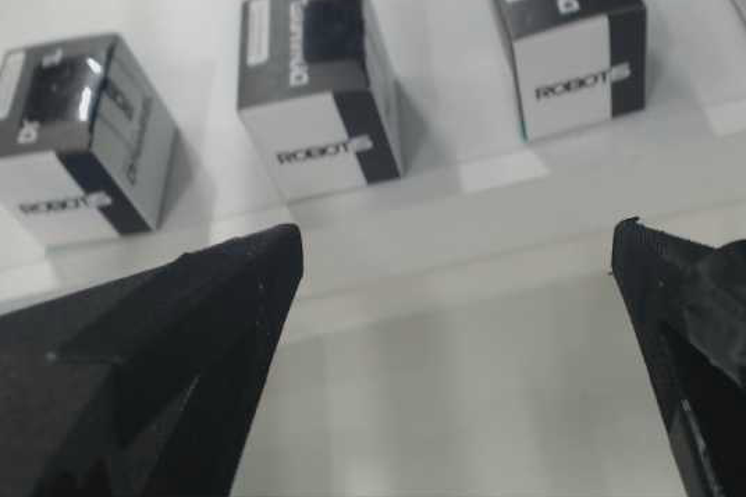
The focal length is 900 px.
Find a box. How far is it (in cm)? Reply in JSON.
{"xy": [571, 9], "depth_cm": 31.3}
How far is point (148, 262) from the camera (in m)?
0.35
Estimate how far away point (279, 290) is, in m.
0.14
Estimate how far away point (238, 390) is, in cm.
12.8
